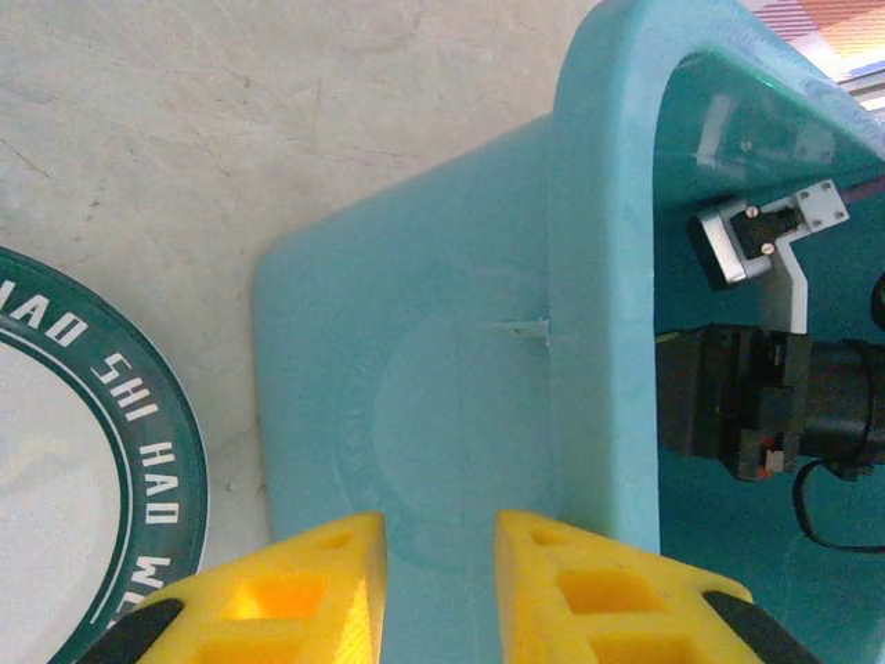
how much further does the gripper need to advance to be level with the green-rimmed plate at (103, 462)
Answer in a sentence.
The green-rimmed plate lies ahead of the gripper tips, along the gripper axis, by 3.4 in.
How far must I push the gripper forward so the fingertips line up with the bin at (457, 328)? Answer in a sentence.
In the pointing direction, the distance still to close between the jaws and the bin is 2.1 in.
Relative to the gripper, is the green-rimmed plate on the left? (yes/no)
Yes.
lateral delta fingertips to the bin
Answer in a sentence.
Relative to the jaws, the side-to-side position of the bin is 0.2 in to the right.
Teleop question: on the wrist feed, do I drive up or down to aim at the bin? Answer in a sentence.
To point right at the bin, the image-frame shift for the gripper is up.
